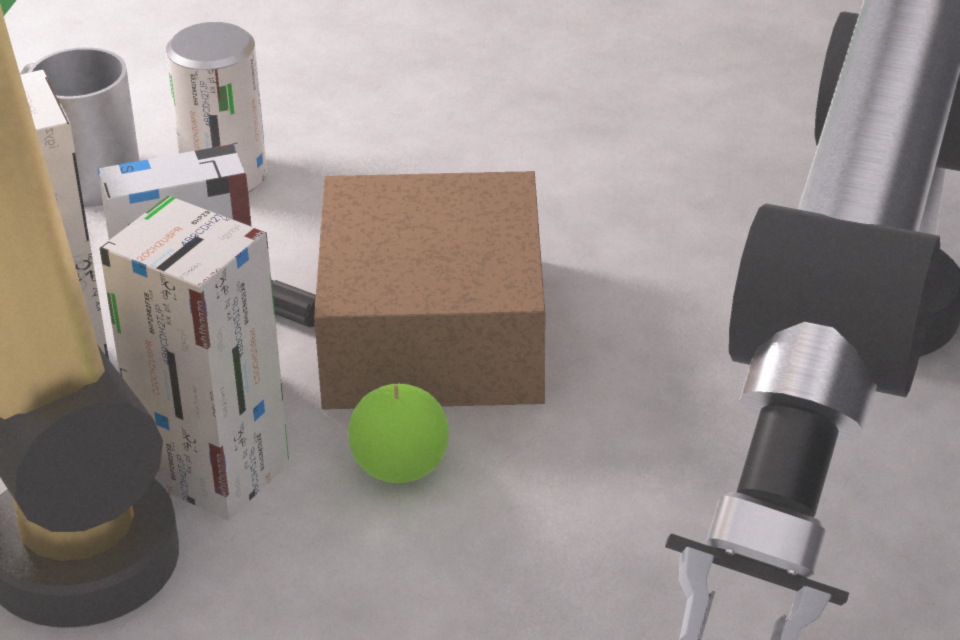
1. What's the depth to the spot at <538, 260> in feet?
4.4ft
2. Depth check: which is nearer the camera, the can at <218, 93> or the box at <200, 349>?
the box
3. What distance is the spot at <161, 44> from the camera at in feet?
5.7ft
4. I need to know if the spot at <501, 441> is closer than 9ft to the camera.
yep
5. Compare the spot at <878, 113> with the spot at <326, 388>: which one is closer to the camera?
the spot at <878, 113>
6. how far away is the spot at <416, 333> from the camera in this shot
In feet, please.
4.3ft
